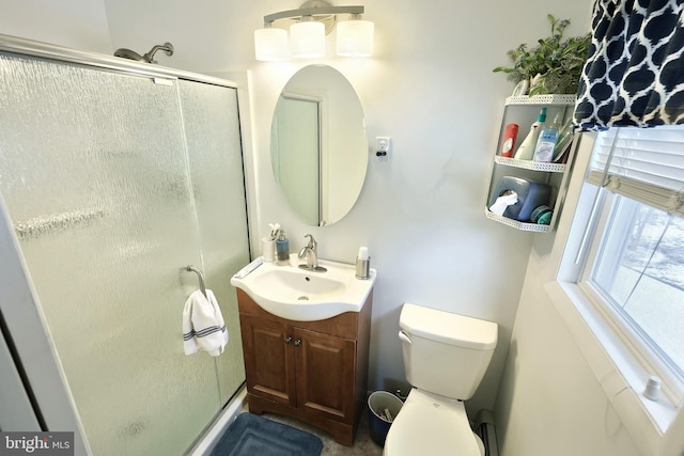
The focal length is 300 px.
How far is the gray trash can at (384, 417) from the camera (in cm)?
168.7
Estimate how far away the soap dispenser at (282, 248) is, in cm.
167.7
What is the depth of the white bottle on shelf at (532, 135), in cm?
109.2
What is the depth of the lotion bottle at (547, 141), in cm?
104.1
